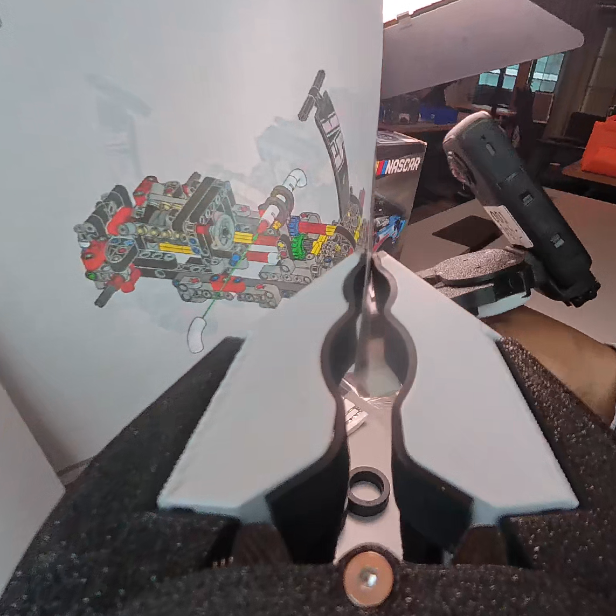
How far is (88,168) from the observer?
196 mm

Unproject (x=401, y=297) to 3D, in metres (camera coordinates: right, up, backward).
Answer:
(0.025, 0.003, -0.108)

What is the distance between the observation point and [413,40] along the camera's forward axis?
0.46 metres

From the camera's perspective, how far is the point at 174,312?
0.713ft

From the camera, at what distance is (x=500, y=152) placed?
8.68 inches

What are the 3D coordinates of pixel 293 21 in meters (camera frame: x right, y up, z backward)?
(-0.005, 0.129, -0.195)

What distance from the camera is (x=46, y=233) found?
185 mm

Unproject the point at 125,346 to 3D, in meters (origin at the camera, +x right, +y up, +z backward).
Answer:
(-0.075, -0.016, -0.201)

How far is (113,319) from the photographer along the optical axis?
0.20 meters

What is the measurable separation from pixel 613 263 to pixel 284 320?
3.381ft

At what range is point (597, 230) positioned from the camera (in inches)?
42.03

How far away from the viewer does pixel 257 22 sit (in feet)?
0.68

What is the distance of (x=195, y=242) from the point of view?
220 mm
